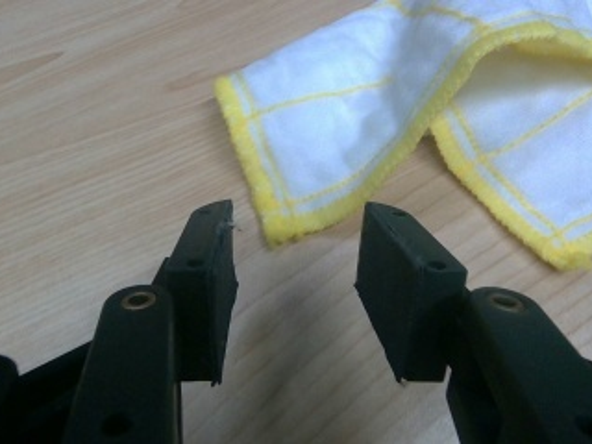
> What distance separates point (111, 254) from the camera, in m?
0.134 m.
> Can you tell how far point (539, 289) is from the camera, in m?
0.131 m.
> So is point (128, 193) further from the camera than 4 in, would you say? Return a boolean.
True
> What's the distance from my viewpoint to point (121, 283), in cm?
12.9 cm.
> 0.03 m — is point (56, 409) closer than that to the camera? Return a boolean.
False
